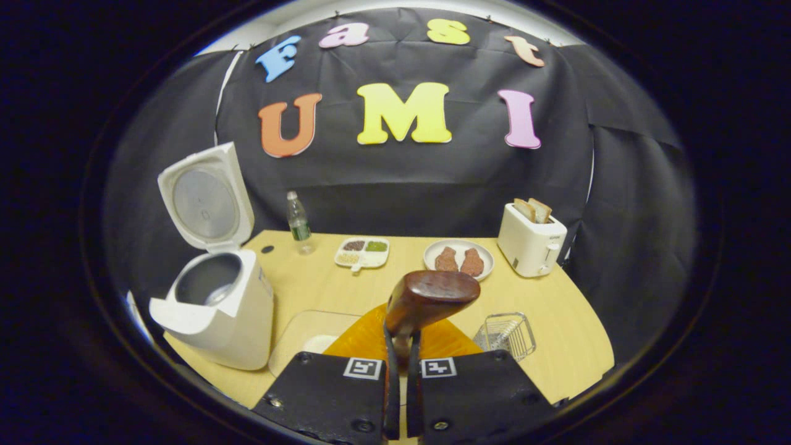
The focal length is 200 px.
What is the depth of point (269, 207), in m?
0.795
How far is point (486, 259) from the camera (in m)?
0.535
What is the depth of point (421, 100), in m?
0.619
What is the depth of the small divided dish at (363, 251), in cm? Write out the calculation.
Real size: about 16.5 cm
Edges: (335, 254), (388, 254)
Size in pixels = 388 - 335 = 53 px
Distance = focal length * real size / size in pixels = 200 * 16.5 / 53 = 62.3 cm
